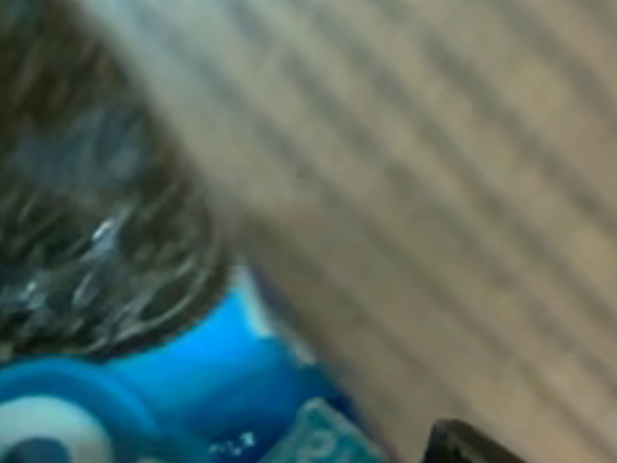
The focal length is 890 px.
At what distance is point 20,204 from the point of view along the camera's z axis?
80 mm

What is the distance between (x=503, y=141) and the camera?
0.405 ft

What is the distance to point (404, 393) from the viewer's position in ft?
0.429

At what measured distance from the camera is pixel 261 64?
0.348 feet

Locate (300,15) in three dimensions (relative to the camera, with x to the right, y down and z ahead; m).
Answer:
(-0.001, -0.026, 0.106)

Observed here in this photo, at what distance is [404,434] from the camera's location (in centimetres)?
13.3

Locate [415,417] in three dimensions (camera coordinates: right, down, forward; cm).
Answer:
(1.4, 2.6, 13.3)

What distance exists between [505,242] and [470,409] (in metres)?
0.025

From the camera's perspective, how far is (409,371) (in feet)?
0.426

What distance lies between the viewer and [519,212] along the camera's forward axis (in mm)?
128

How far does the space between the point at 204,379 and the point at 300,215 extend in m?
0.031

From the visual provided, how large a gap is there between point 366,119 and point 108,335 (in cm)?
4.6

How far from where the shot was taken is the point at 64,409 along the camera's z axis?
85 mm

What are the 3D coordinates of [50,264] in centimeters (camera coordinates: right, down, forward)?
(-2.4, 0.3, 8.2)

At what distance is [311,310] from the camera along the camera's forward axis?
0.395 feet

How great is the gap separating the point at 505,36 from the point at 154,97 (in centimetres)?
4.6
